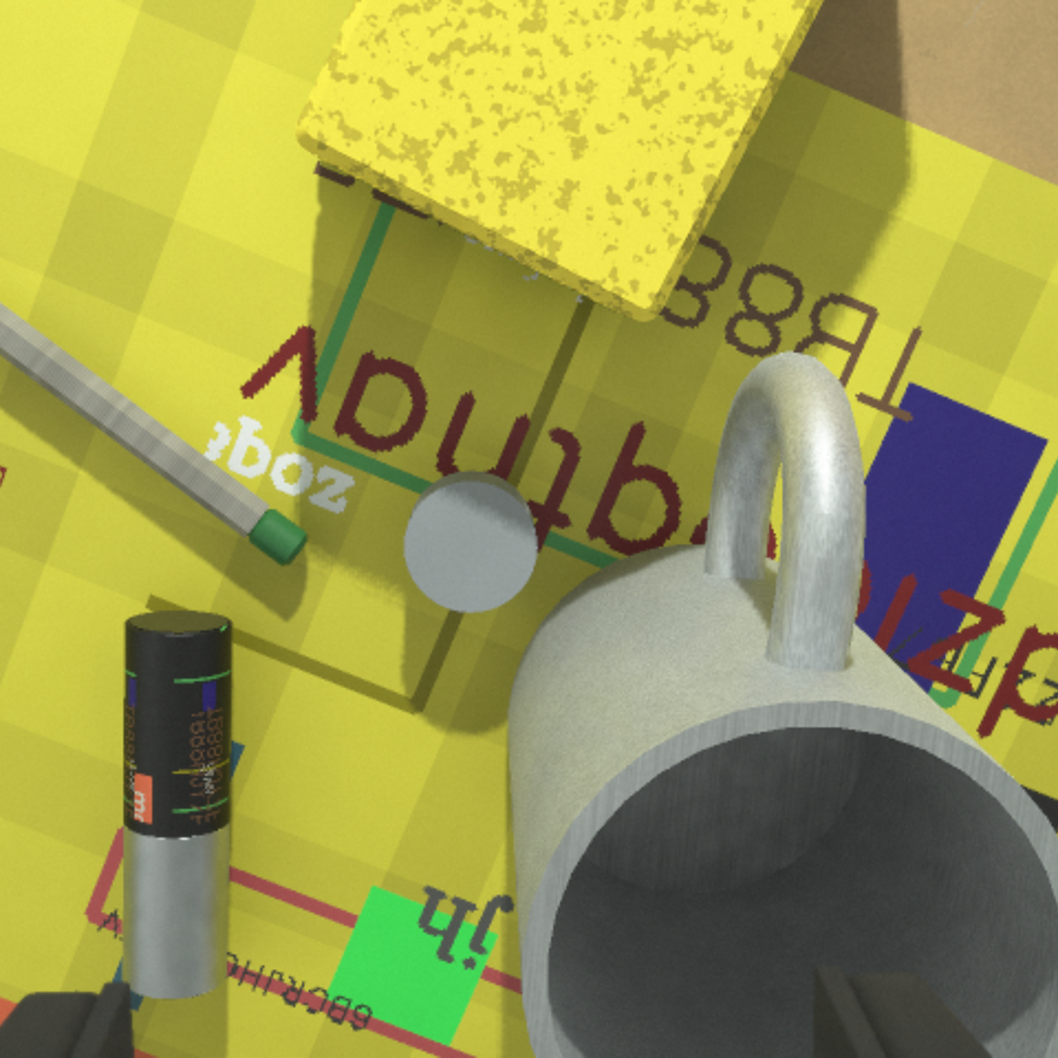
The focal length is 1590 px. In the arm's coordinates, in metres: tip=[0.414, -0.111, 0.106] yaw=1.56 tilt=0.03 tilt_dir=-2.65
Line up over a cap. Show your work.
Cap: at (470, 541)
Spot straight below the gripper: (478, 549)
Gap right in the picture ≈ -0.001 m
Gap up in the picture ≈ 0.001 m
Picture right, in the arm's axes = (cos(yaw), sin(yaw)) = (cos(1.56), sin(1.56)) = (0.011, 1.000)
Picture up, in the arm's axes = (-sin(yaw), cos(yaw)) = (-1.000, 0.011)
Move = gap right · picture right + gap up · picture up = -0.001 · (0.011, 1.000) + 0.001 · (-1.000, 0.011) = (-0.001, -0.001) m
New position = tip + move = (0.414, -0.111) + (-0.001, -0.001) = (0.413, -0.112) m
Length of the move = √((-0.001)² + (-0.001)²) = 0.001 m
Lined up already (within 0.02 m)? 0.001 < 0.02, so yes
